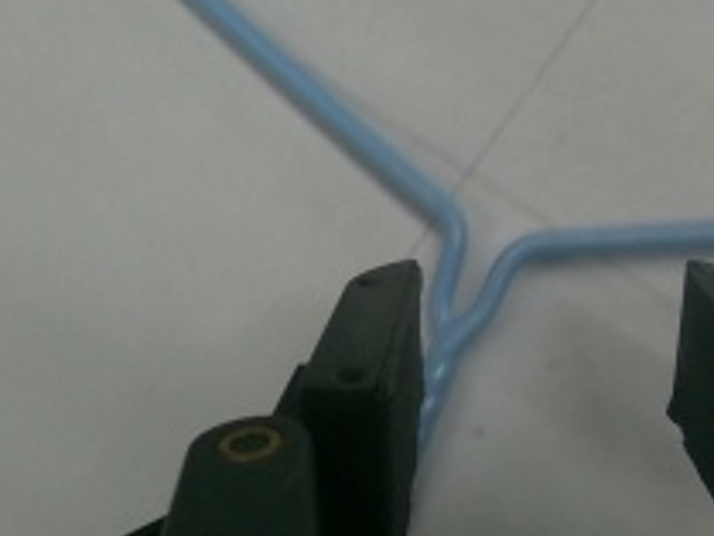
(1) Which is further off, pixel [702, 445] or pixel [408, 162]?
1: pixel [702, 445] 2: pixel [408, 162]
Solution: 2: pixel [408, 162]
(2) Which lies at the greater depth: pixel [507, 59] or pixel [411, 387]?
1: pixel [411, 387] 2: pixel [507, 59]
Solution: 2: pixel [507, 59]
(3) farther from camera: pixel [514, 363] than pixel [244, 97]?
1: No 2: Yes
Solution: 1: No
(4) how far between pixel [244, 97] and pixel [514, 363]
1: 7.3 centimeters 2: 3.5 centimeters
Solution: 1: 7.3 centimeters
